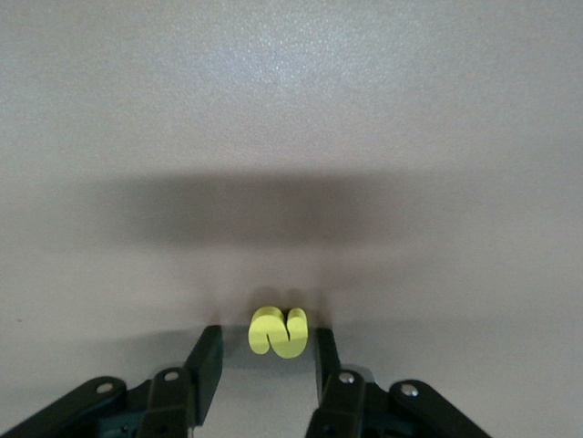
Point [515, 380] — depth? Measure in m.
0.158 meters.

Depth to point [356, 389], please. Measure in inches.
4.3 inches.

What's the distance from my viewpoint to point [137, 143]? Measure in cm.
13.4 centimeters.

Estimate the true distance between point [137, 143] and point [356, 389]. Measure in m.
0.117 meters.

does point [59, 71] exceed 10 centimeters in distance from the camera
Yes.

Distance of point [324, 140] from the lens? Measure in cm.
13.3 centimeters.

